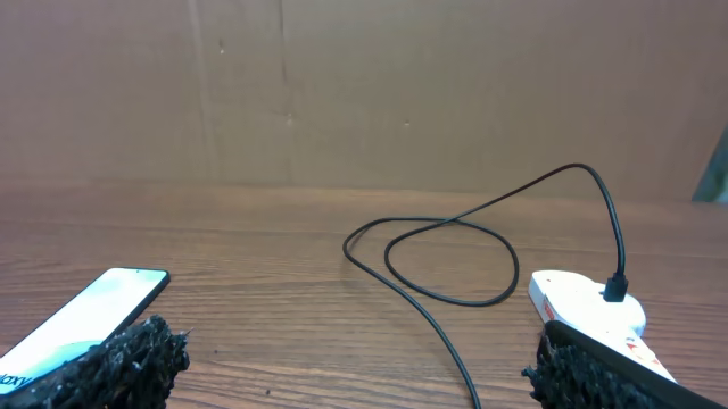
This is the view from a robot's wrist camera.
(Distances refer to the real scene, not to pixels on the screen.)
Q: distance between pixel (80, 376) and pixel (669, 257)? About 56.5 cm.
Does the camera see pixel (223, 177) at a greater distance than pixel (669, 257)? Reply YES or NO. YES.
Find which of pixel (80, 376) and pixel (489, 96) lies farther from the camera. Pixel (489, 96).
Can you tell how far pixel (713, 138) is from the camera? About 54.8 cm.
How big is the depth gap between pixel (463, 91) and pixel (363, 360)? About 24.2 cm.
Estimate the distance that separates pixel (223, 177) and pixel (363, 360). About 45.7 cm.
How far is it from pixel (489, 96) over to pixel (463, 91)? About 4.0 cm.
